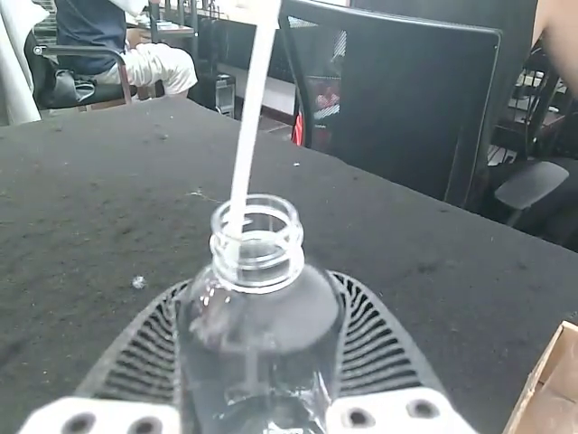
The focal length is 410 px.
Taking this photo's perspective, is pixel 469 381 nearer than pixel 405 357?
No

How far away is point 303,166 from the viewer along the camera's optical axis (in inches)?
20.64

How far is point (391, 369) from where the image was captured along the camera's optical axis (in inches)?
4.20

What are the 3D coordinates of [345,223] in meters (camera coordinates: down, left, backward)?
(0.011, -0.062, -0.416)

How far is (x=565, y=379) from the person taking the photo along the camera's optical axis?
0.863 feet

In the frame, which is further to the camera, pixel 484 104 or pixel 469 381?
pixel 484 104

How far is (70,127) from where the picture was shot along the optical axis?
599 mm

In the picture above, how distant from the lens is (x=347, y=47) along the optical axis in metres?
0.77

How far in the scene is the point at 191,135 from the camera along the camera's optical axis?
1.956 ft

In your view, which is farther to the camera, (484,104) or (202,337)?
(484,104)

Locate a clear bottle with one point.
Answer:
(256, 334)

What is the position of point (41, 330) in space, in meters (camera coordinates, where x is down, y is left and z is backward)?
(0.081, 0.167, -0.283)

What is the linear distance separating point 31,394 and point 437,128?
2.280 feet

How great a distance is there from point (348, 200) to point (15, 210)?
34.2cm

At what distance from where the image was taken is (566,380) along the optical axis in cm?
26.3

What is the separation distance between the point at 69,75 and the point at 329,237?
4.691 feet

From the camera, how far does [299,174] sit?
50.9cm

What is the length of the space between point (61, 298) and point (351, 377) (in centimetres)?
27.6
